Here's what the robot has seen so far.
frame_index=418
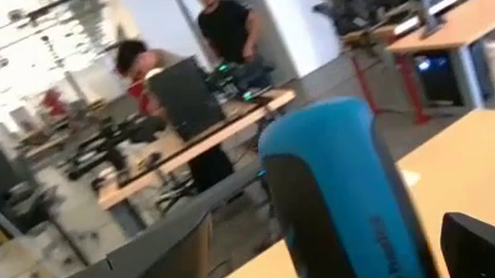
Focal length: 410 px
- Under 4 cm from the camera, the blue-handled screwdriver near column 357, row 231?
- nope
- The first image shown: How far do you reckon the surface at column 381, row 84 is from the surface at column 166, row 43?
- 253 cm
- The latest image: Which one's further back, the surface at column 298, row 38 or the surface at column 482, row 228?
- the surface at column 298, row 38
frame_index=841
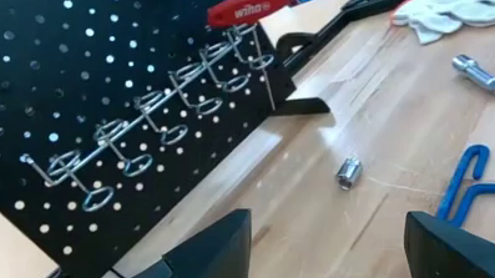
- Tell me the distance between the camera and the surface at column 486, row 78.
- 31 cm
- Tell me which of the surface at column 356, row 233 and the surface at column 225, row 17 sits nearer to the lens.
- the surface at column 356, row 233
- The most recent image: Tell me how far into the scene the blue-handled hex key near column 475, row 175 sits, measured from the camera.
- 24 cm
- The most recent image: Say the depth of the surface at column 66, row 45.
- 34 cm
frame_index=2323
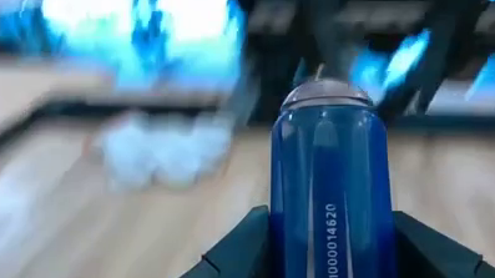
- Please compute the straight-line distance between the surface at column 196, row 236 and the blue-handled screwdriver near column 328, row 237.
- 33 cm
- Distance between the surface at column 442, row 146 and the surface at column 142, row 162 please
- 39 cm
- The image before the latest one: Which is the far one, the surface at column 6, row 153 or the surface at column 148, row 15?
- the surface at column 148, row 15
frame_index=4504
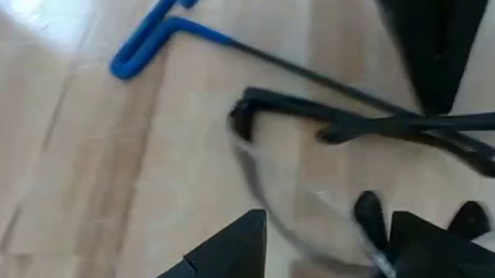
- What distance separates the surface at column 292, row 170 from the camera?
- 15 cm
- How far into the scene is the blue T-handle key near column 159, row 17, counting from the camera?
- 21 cm
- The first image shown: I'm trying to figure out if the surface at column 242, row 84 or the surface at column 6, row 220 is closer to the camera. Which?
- the surface at column 6, row 220
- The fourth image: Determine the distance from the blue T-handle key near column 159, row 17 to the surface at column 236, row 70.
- 6 cm
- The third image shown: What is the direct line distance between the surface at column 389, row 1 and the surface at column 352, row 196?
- 21 cm
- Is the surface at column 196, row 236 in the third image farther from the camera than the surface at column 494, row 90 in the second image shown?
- yep
